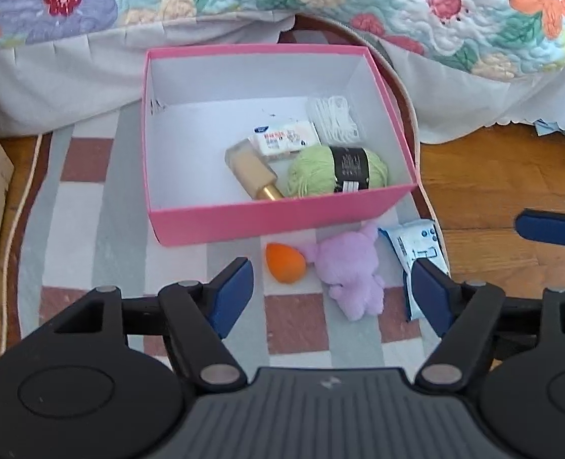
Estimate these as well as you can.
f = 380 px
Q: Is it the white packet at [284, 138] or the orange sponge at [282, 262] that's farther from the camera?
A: Of the white packet at [284, 138] and the orange sponge at [282, 262], the more remote from the camera is the white packet.
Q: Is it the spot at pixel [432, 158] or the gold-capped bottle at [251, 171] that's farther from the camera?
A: Of the spot at pixel [432, 158] and the gold-capped bottle at [251, 171], the more remote from the camera is the spot at pixel [432, 158].
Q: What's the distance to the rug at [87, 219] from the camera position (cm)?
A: From where the picture was taken, the rug at [87, 219] is about 42.1cm away.
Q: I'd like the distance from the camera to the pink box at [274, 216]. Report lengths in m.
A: The range from the camera to the pink box at [274, 216] is 0.396m.
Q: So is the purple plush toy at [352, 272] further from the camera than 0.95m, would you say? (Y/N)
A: N
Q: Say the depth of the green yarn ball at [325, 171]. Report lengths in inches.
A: In camera coordinates, the green yarn ball at [325, 171] has a depth of 16.5in.
